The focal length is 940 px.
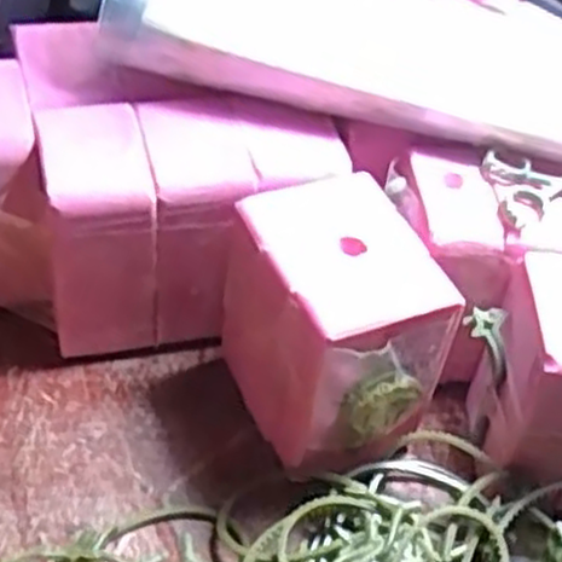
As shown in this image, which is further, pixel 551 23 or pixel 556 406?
pixel 551 23

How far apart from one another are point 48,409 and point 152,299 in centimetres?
4.8

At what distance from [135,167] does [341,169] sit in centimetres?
6.0

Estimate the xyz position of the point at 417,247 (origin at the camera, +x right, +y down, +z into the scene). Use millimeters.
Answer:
(39, -9, 265)

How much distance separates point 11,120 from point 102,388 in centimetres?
8.7

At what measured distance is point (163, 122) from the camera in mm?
289

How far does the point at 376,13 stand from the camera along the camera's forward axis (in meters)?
0.33

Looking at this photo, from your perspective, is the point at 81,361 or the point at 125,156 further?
the point at 81,361

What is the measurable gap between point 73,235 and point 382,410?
0.328 feet

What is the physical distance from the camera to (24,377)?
304 millimetres

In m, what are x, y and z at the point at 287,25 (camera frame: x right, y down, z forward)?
(0.002, -0.094, 0.351)

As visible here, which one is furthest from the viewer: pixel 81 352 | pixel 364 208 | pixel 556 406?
pixel 81 352

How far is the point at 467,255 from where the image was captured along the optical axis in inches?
10.68

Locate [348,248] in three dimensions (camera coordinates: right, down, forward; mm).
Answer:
(19, -9, 261)

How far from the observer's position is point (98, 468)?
28.4 centimetres

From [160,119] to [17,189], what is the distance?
0.157 ft

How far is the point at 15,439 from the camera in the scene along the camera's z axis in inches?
11.34

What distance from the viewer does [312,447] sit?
270 mm

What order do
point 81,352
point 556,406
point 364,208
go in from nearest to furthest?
point 556,406 → point 364,208 → point 81,352

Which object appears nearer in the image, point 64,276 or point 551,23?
point 64,276

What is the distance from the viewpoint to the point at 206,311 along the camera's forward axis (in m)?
0.30

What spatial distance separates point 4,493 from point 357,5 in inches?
7.84

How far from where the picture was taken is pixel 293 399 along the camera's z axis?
0.876ft
